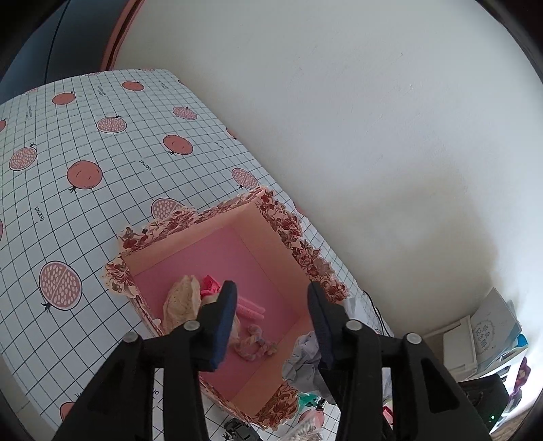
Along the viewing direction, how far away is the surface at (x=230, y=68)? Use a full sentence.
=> Relative to the camera, the surface at (x=230, y=68) sits at a depth of 20.6 inches.
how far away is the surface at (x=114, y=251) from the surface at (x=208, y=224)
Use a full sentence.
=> The distance of the surface at (x=208, y=224) from the surface at (x=114, y=251) is about 5.6 inches.
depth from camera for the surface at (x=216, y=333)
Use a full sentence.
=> From the lens, the surface at (x=216, y=333) is about 2.9 inches away.
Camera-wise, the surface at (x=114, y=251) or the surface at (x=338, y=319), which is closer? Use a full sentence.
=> Of the surface at (x=114, y=251) and the surface at (x=338, y=319), the shallower in depth is the surface at (x=338, y=319).
